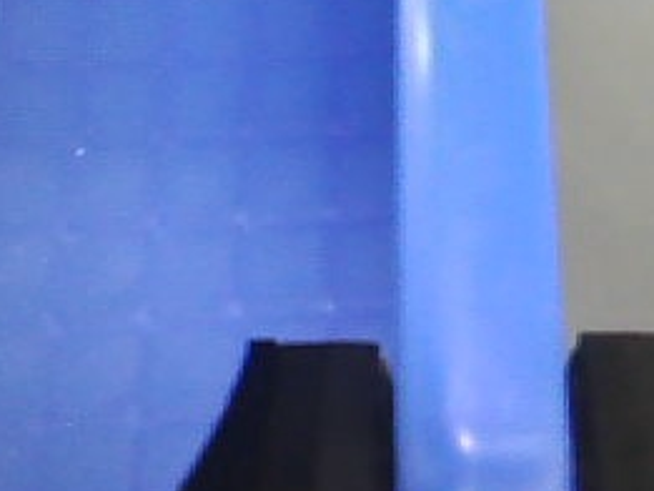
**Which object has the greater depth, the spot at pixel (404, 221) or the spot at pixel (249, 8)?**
the spot at pixel (249, 8)

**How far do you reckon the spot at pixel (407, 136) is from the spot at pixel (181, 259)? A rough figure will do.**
188 mm

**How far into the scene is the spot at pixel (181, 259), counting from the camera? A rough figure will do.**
301 mm

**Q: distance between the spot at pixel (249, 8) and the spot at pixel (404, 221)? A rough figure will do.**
204 mm

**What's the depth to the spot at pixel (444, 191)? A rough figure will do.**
101 mm

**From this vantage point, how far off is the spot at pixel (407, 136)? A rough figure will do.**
119 mm

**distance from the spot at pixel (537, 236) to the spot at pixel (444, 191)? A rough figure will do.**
9 mm

